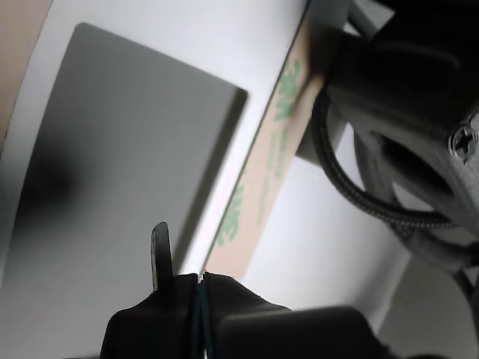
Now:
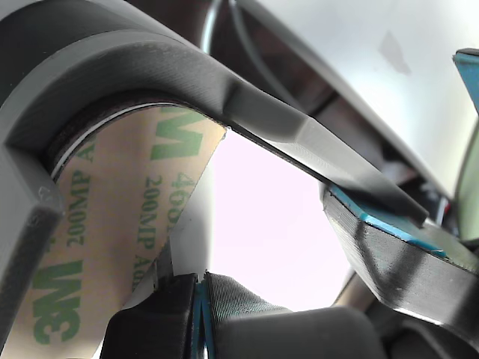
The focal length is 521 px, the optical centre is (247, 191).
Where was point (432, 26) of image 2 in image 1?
out of view
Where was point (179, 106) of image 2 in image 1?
out of view
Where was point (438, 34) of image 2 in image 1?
out of view
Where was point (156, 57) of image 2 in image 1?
out of view
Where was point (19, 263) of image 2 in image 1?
on the gripper
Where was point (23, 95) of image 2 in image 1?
out of view
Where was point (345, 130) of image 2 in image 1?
out of view
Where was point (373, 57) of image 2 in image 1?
out of view
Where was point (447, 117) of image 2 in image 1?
out of view
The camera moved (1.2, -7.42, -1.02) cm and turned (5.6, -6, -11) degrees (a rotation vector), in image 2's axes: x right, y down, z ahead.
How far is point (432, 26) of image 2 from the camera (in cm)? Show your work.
In image 1: out of view, so can't triangulate
Depth ≈ 35.4 cm
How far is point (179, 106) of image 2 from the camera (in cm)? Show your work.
In image 1: out of view, so can't triangulate
Depth ≈ 10.2 cm
